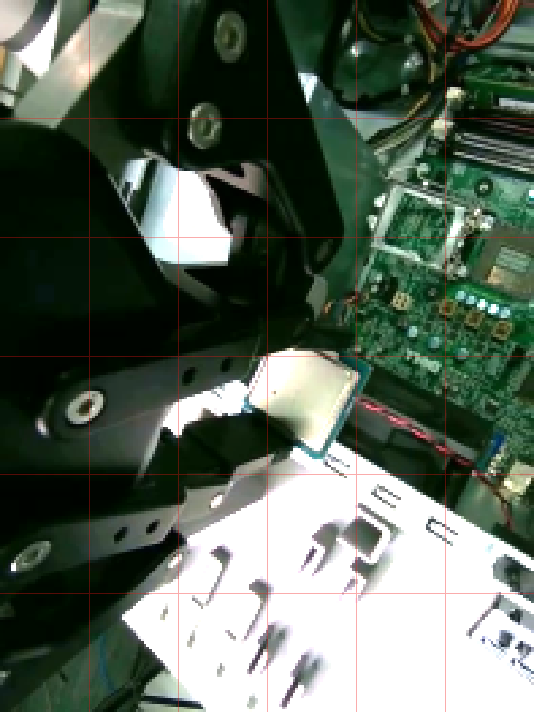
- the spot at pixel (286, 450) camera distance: 0.15 meters
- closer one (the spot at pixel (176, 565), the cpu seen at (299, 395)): the spot at pixel (176, 565)
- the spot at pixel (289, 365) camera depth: 0.15 meters
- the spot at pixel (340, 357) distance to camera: 0.14 meters
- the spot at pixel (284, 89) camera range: 0.08 meters
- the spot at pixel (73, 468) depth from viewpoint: 0.07 meters
